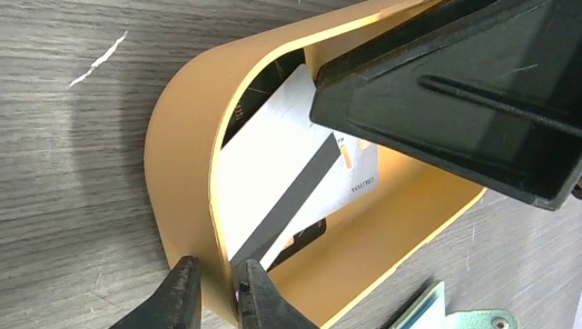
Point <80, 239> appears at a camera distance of 0.142 m.
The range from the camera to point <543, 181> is 0.161 m.
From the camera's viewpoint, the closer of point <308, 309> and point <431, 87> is point <431, 87>.
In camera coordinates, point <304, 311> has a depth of 0.186 m.
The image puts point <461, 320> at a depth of 0.358 m.
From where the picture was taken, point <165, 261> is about 0.167 m away.
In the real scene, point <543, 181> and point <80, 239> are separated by 0.146 m, point to point.
